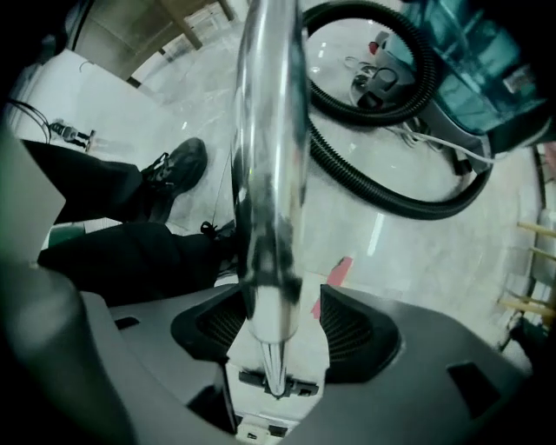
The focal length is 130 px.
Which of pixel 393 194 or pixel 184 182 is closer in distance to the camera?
pixel 393 194

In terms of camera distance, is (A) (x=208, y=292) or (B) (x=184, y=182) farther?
(B) (x=184, y=182)

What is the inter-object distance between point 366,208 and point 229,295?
0.261 m

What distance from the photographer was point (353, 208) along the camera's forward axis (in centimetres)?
23.1

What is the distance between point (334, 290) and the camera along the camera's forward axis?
7.8cm

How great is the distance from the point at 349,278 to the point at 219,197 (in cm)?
32.4

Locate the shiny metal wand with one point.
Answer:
(269, 156)

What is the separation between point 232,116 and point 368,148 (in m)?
0.316

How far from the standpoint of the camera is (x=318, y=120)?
0.228 metres

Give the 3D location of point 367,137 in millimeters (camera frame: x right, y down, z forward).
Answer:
(181, -174, 213)

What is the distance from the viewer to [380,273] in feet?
0.739

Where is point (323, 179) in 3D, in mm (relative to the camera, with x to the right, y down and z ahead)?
(86, -82, 237)

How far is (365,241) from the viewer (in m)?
0.229

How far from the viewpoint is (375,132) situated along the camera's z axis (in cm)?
20.8

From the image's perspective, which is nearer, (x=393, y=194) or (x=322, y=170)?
(x=393, y=194)

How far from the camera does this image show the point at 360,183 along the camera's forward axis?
0.612ft

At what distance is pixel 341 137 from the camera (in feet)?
0.730

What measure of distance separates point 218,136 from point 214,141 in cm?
1.5
